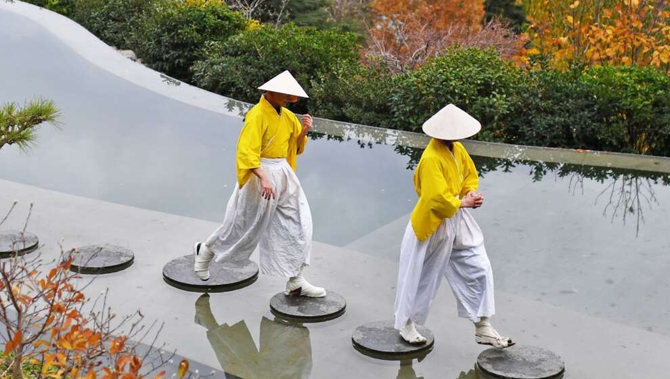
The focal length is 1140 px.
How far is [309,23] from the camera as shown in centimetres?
3310

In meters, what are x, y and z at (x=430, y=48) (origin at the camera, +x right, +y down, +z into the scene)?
(1.81, -2.67, 21.66)

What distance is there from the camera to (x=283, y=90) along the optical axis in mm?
8044

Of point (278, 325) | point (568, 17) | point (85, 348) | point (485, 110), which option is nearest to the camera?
point (85, 348)

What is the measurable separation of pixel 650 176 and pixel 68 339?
25.6 feet

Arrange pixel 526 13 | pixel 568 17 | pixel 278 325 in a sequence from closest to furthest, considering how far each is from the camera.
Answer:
pixel 278 325 < pixel 568 17 < pixel 526 13

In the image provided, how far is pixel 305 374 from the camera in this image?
727 centimetres

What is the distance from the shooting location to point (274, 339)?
7.75m

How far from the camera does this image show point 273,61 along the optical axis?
13987 mm

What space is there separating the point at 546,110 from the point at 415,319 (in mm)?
5273

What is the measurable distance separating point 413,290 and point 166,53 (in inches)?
357

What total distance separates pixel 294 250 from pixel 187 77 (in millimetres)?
7821

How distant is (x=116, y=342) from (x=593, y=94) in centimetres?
848

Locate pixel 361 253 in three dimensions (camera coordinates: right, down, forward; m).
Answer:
(0.21, 0.51, 9.31)

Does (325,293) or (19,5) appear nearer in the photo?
(325,293)

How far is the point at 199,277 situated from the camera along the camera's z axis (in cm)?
856

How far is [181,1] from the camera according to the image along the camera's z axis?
16.8 m

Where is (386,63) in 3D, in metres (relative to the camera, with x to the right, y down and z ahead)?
(0.68, -1.65, 15.02)

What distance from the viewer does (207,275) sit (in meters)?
8.57

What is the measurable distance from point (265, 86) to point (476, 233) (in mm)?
1836

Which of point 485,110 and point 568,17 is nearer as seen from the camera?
point 485,110

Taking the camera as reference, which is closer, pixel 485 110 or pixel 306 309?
pixel 306 309

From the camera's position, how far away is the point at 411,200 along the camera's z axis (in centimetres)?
1059
